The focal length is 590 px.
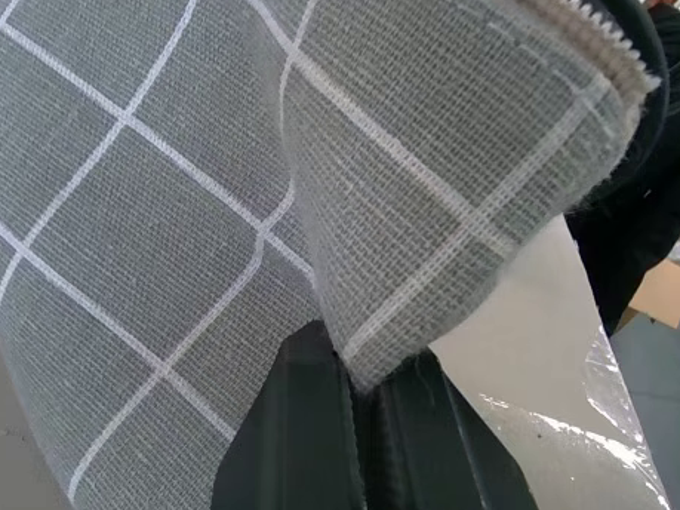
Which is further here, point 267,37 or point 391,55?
point 267,37

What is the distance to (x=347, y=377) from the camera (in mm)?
71

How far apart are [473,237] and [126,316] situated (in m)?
0.073

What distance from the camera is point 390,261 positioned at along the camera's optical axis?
0.236 ft

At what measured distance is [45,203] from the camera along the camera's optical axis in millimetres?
126

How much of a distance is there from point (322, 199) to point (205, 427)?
4.7 centimetres

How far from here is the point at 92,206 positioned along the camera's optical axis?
0.121 metres

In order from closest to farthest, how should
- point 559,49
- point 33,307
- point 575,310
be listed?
1. point 559,49
2. point 33,307
3. point 575,310

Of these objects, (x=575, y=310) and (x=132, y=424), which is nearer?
(x=132, y=424)

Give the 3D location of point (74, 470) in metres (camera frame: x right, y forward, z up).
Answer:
(-0.052, 0.107, -0.042)

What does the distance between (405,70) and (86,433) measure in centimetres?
8.8

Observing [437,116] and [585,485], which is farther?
[585,485]

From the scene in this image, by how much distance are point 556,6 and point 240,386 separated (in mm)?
72

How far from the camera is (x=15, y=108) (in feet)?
0.443

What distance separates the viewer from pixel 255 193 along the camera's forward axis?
10.9cm

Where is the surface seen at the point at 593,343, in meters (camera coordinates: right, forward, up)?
(0.101, 0.240, -0.036)

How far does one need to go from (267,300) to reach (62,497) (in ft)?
0.174

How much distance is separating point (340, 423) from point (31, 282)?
91 millimetres

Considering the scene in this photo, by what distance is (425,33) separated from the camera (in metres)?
0.073

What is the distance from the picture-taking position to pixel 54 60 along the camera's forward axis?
134mm

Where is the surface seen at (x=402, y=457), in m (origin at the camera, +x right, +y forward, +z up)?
(0.007, 0.062, -0.022)

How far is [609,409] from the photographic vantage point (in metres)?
0.212

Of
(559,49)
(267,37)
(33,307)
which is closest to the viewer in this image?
(559,49)
